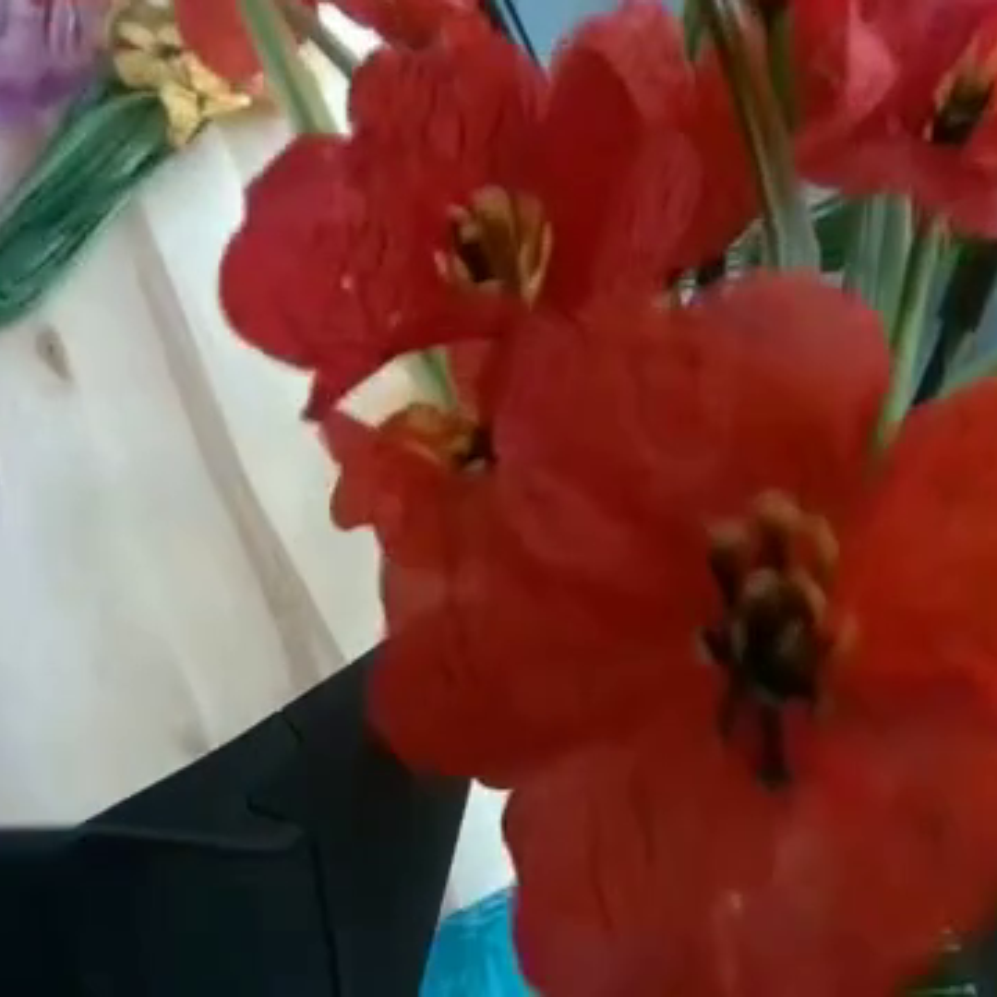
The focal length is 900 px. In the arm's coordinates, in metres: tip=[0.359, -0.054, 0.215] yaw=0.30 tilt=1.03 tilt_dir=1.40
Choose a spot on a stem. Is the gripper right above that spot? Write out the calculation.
Stem: pixel (757, 109)
Where the gripper would land: (187, 846)
Gap right in the picture ≈ -0.029 m (measured parallel to the ground, though from here the point appears right of the landing spot)
Gap up in the picture ≈ 0.031 m
Picture right, in the arm's axes = (cos(yaw), sin(yaw)) = (cos(0.30), sin(0.30)) = (0.955, 0.296)
Picture up, in the arm's axes = (-sin(yaw), cos(yaw)) = (-0.296, 0.955)
Move = gap right × picture right + gap up × picture up = -0.029 × (0.955, 0.296) + 0.031 × (-0.296, 0.955) = (-0.037, 0.021) m
Target = tip + move = (0.359, -0.054) + (-0.037, 0.021) = (0.322, -0.033) m
Distance to move = √((-0.037)² + 0.021²) = 0.043 m
Lined up (within 0.02 m)? 0.043 ≥ 0.02, so no
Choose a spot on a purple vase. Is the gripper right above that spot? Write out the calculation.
Purple vase: pixel (4, 54)
Where the gripper would land: (187, 846)
Gap right in the picture ≈ -0.118 m
Gap up in the picture ≈ 0.221 m
Picture right, in the arm's axes = (cos(yaw), sin(yaw)) = (cos(0.30), sin(0.30)) = (0.955, 0.296)
Picture up, in the arm's axes = (-sin(yaw), cos(yaw)) = (-0.296, 0.955)
Move = gap right × picture right + gap up × picture up = -0.118 × (0.955, 0.296) + 0.221 × (-0.296, 0.955) = (-0.178, 0.176) m
Target = tip + move = (0.359, -0.054) + (-0.178, 0.176) = (0.181, 0.122) m
Distance to move = √((-0.178)² + 0.176²) = 0.250 m
Lined up (within 0.02 m)? 0.250 ≥ 0.02, so no
